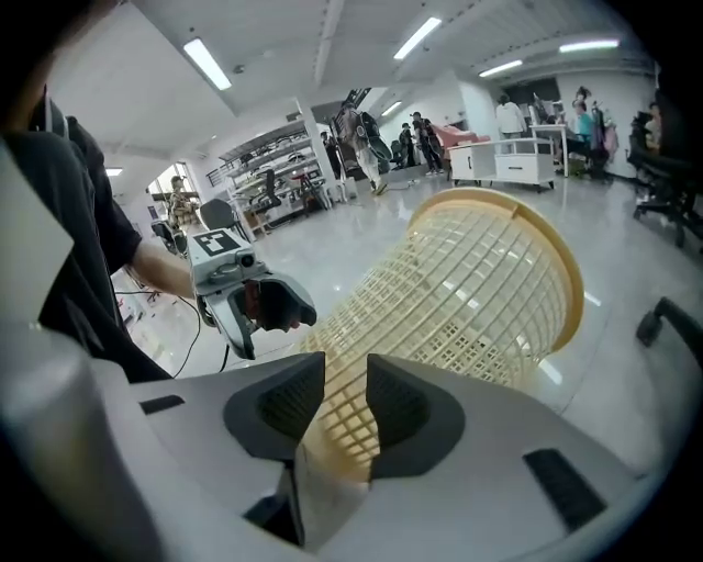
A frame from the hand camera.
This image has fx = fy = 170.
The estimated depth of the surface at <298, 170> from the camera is 121 inches.
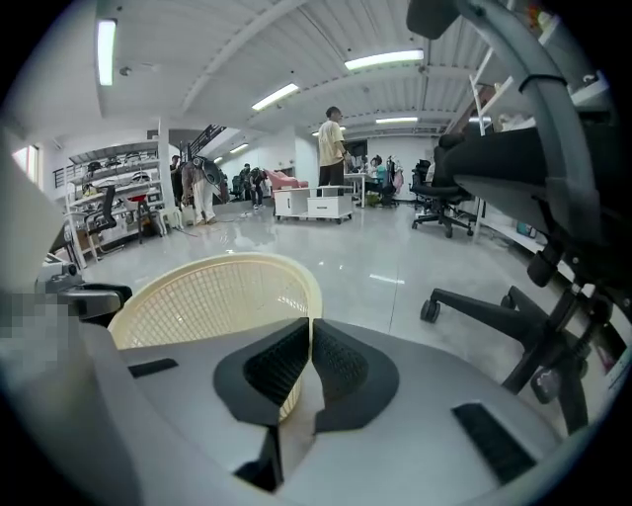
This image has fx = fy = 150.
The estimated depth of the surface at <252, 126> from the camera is 152 inches.
